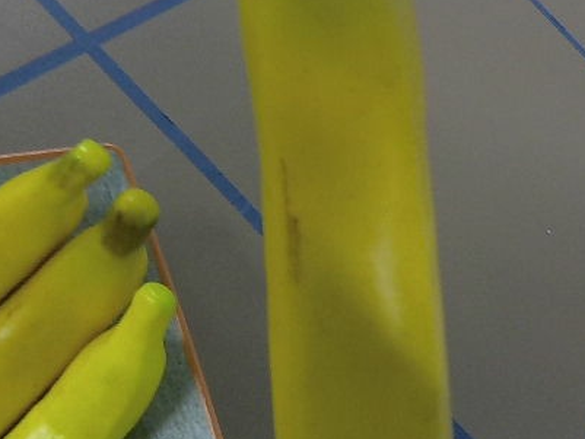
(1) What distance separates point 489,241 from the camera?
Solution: 0.478m.
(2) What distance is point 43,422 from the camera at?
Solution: 0.245m.
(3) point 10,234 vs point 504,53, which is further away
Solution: Point 504,53.
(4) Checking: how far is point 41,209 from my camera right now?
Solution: 0.256m.
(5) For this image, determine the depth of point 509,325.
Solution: 0.454m.
